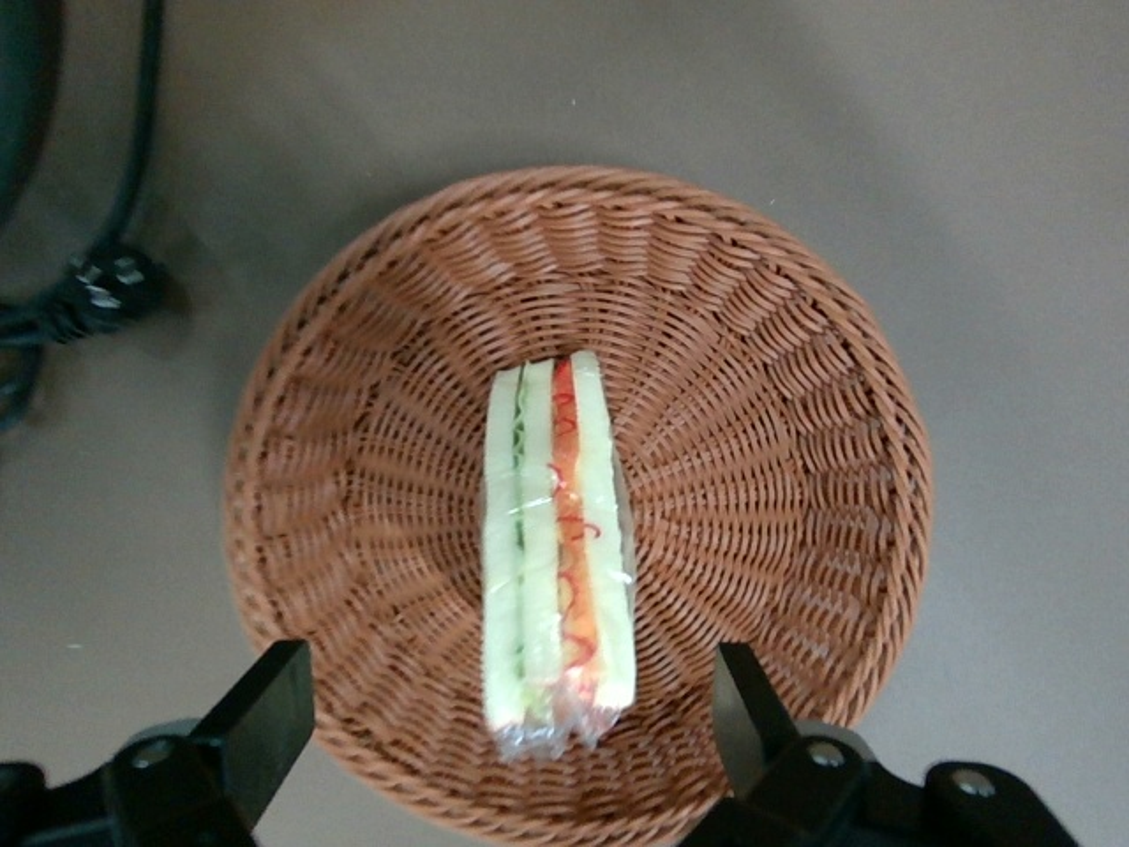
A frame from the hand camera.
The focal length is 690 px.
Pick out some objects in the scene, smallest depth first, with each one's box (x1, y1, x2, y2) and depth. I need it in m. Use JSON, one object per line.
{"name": "wrapped sandwich", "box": [482, 351, 635, 759], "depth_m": 0.218}
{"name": "brown wicker basket", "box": [226, 168, 930, 847], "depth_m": 0.320}

